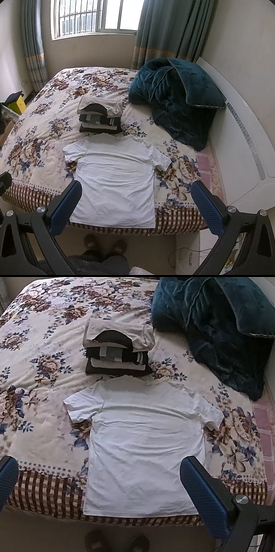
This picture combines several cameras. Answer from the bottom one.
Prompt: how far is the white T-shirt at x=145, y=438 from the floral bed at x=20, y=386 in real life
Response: 59 cm

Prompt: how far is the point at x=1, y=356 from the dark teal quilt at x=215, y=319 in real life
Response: 117 cm

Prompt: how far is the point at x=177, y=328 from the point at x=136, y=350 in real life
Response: 43 cm

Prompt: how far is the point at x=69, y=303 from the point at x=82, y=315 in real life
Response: 20 cm

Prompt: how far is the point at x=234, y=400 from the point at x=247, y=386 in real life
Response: 12 cm

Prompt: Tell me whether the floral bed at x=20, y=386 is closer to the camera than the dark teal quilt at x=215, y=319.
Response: yes

